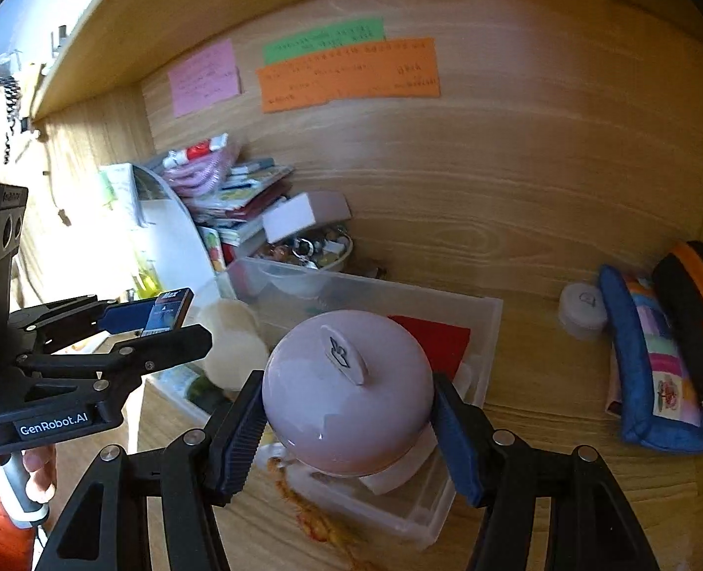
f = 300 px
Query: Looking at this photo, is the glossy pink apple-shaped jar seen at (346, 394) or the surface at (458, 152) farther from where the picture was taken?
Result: The surface at (458, 152).
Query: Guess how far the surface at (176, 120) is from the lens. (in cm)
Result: ~37.1 centimetres.
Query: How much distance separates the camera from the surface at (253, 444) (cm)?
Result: ~8.2 centimetres.
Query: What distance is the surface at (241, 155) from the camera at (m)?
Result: ~0.371 metres.
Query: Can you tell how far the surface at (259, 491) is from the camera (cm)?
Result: ~17.6 centimetres.
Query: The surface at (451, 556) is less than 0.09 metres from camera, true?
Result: No.
